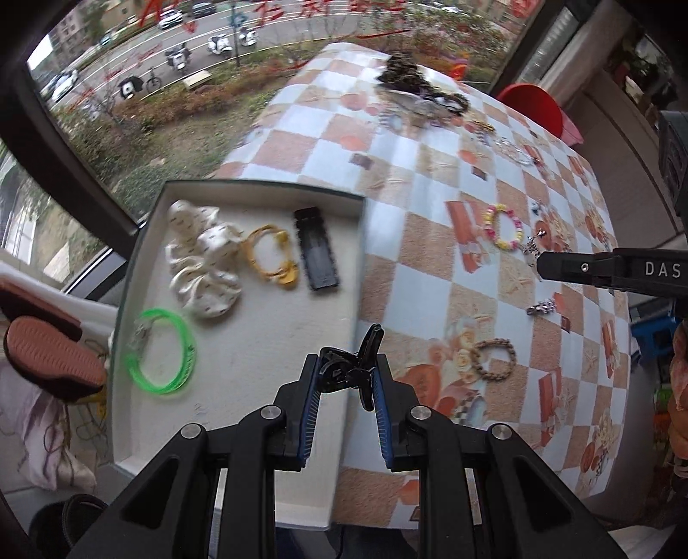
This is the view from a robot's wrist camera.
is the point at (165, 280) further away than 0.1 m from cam yes
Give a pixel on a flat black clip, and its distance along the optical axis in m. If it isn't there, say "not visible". (316, 252), 0.24 m
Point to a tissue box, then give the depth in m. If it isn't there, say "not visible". not visible
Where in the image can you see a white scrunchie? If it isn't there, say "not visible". (202, 262)
